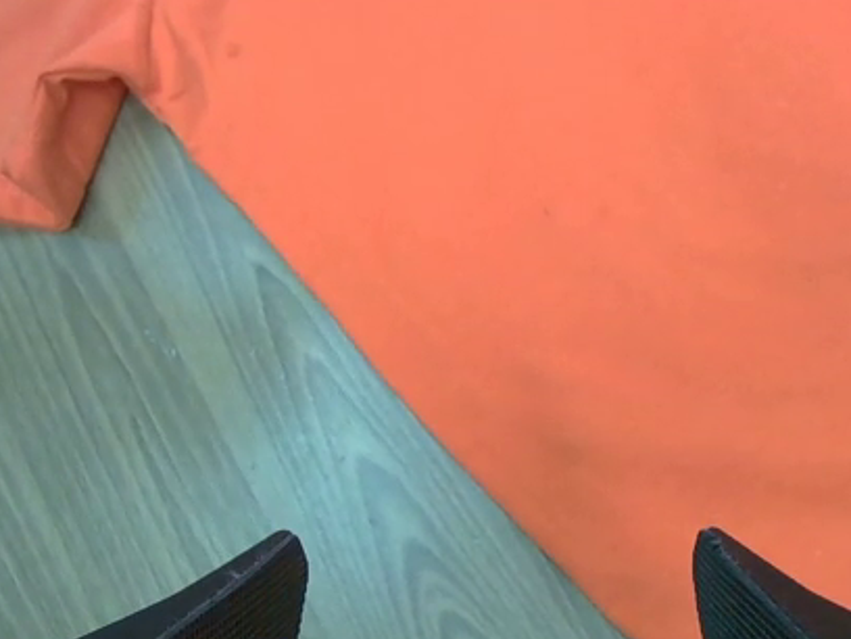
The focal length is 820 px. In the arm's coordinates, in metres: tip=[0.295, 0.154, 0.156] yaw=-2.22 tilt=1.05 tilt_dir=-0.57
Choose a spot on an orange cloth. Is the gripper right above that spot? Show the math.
Orange cloth: at (714, 228)
Where the gripper would land: (564, 564)
Offset right in the picture ≈ 0.058 m
Offset up in the picture ≈ 0.119 m
Picture right, in the arm's axes = (cos(yaw), sin(yaw)) = (cos(-2.22), sin(-2.22)) = (-0.605, -0.797)
Picture up, in the arm's axes = (-sin(yaw), cos(yaw)) = (0.797, -0.605)
Move = offset right × picture right + offset up × picture up = 0.058 × (-0.605, -0.797) + 0.119 × (0.797, -0.605) = (0.060, -0.118) m
Goal = tip + move = (0.295, 0.154) + (0.060, -0.118) = (0.355, 0.036) m
Distance to move = √(0.060² + (-0.118)²) = 0.132 m
Lined up (within 0.02 m)? 0.132 ≥ 0.02, so no
